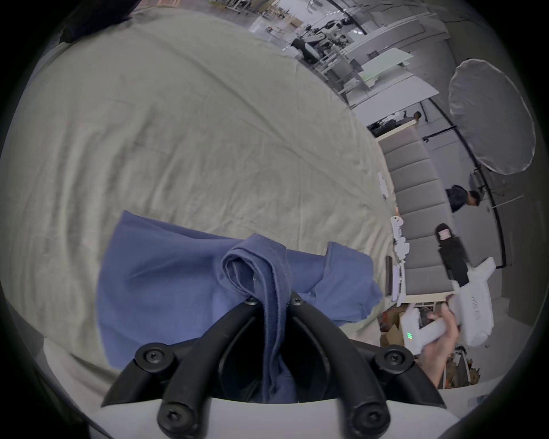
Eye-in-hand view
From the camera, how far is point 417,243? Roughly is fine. about 67 cm
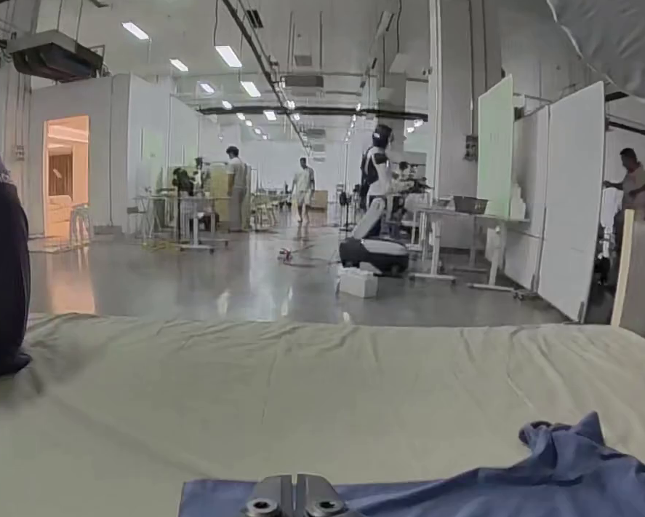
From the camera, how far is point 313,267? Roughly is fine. about 464 cm
